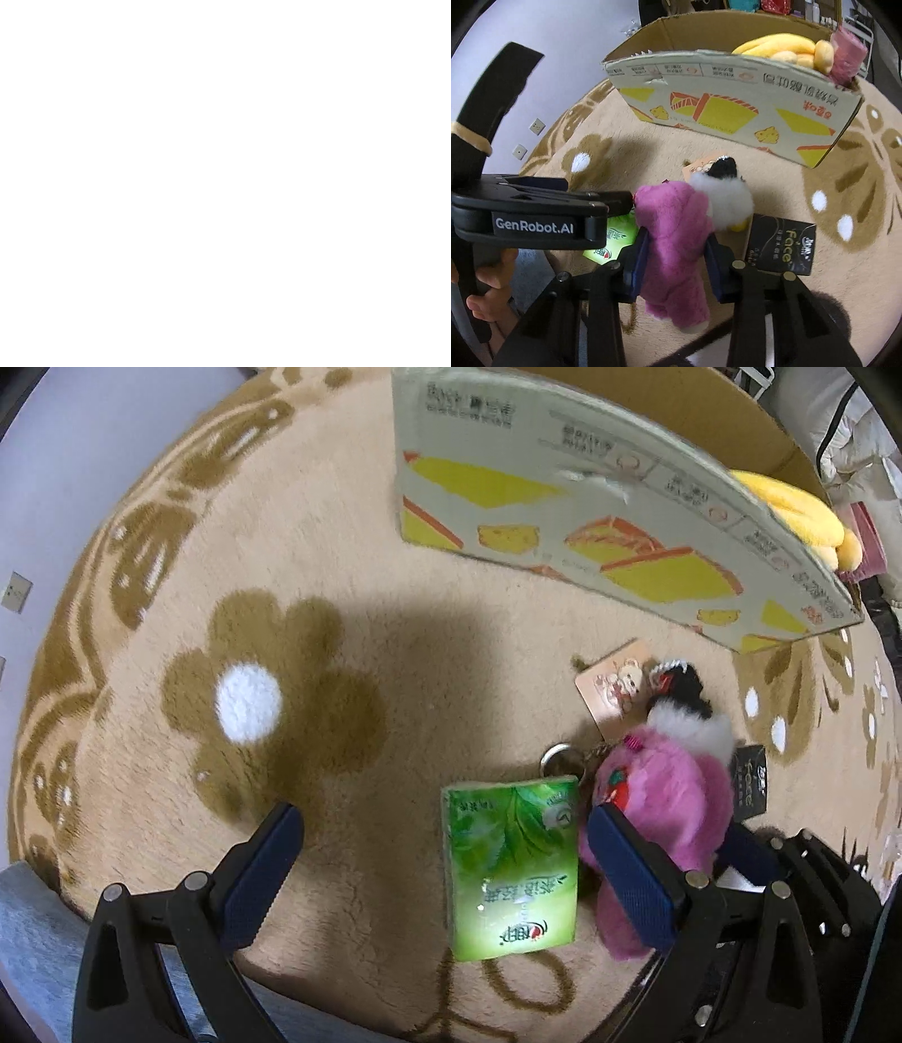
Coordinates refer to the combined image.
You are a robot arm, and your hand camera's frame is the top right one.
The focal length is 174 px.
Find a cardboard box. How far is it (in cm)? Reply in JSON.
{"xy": [732, 96], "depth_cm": 12.1}
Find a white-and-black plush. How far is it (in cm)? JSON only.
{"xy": [721, 189], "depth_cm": 11.8}
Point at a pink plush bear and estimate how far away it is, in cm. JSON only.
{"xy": [674, 240], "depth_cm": 10.2}
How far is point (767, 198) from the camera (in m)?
0.15
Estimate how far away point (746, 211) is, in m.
0.12
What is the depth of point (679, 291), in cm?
9.1
